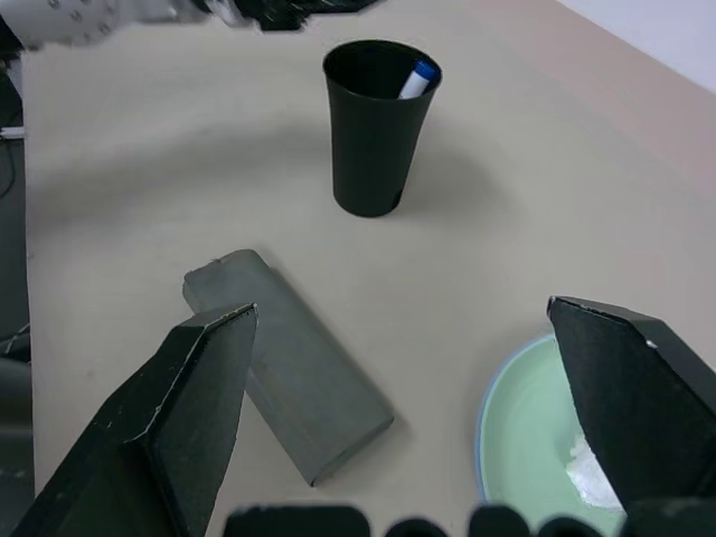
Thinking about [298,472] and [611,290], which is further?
[611,290]

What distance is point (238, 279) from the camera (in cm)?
29.2

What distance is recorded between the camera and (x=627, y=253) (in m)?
0.364

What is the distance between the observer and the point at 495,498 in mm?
232

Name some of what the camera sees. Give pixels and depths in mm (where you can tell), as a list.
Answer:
- blue cap [423,71]: 309 mm
- upright cup [378,130]
- tissue [587,463]
- case [284,380]: 252 mm
- green plate [521,431]: 257 mm

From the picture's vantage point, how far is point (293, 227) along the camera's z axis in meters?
0.352

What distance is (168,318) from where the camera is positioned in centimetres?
29.7

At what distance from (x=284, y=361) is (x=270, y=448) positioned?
49mm

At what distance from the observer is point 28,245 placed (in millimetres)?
324

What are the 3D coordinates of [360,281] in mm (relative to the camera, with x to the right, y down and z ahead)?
(7, 10, 327)

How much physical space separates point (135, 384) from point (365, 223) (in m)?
0.303

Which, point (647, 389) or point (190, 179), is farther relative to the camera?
point (190, 179)

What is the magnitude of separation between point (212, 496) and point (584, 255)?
358 mm

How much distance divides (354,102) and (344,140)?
0.120 feet

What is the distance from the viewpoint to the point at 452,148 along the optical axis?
1.414ft

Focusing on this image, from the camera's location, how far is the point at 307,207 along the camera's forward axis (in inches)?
14.46

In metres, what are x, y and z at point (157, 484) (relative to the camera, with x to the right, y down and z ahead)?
(-0.028, 0.031, 0.063)
